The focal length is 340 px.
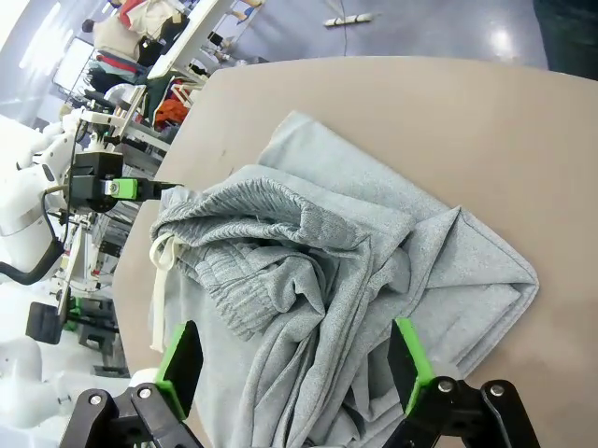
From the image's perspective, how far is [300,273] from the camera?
23.7 cm

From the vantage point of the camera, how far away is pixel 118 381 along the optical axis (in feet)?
2.360

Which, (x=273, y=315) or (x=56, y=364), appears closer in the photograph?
(x=273, y=315)

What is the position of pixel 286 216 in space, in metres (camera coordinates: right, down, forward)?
(-0.010, -0.015, 0.257)

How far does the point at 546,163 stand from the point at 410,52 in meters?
1.649

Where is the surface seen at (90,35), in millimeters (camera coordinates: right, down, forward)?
(-3526, -3392, 4213)

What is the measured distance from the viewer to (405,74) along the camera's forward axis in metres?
0.286

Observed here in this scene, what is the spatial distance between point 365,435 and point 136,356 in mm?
463

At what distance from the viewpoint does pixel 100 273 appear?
7.260 ft

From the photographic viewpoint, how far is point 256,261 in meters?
0.259

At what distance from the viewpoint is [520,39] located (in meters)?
1.053

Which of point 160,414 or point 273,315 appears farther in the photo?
point 273,315

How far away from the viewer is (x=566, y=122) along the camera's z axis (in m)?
0.165

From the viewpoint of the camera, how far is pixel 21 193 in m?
0.378

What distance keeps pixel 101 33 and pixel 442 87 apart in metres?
4.049

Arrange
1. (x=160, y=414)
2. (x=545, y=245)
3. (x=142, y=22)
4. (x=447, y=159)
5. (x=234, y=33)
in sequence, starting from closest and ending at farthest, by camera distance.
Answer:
1. (x=160, y=414)
2. (x=545, y=245)
3. (x=447, y=159)
4. (x=142, y=22)
5. (x=234, y=33)

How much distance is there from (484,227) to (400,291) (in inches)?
2.74

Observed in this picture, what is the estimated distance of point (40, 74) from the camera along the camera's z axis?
4.044 m

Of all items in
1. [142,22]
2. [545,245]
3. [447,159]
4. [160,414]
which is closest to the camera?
[160,414]

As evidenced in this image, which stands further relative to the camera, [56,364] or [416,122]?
[56,364]

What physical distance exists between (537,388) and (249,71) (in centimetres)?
61.5

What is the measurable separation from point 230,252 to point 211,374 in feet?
0.504

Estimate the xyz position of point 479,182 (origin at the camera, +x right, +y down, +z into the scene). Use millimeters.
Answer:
(122, -36, 206)
